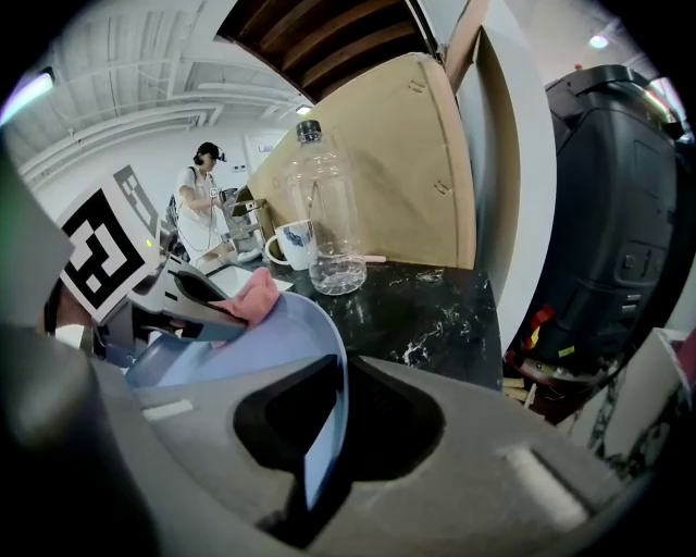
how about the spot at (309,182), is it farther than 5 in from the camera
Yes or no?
yes
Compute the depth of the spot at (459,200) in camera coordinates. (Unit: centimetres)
17.7 cm
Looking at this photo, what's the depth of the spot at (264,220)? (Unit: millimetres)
415 mm
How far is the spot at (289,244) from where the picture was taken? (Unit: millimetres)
306 mm
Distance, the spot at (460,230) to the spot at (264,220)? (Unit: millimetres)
448 mm
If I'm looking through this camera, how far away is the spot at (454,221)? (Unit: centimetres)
19.5 cm
